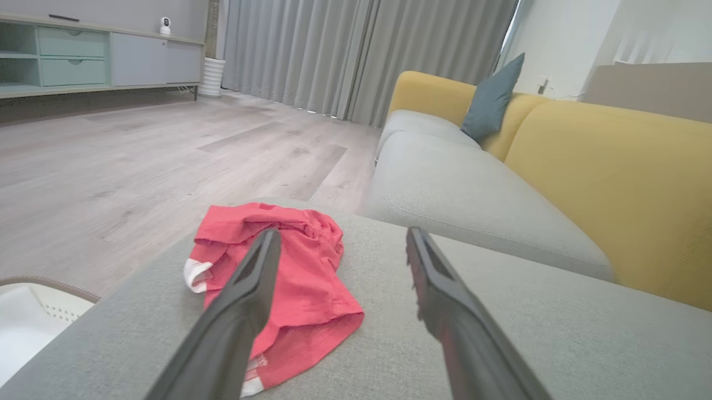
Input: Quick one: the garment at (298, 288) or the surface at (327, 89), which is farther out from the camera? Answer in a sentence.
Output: Between the surface at (327, 89) and the garment at (298, 288), the object deeper in the scene is the surface at (327, 89).
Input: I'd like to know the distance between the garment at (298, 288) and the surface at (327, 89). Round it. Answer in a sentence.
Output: A string stretched from the garment at (298, 288) to the surface at (327, 89) would measure 374cm.
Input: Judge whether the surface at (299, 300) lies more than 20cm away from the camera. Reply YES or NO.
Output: YES
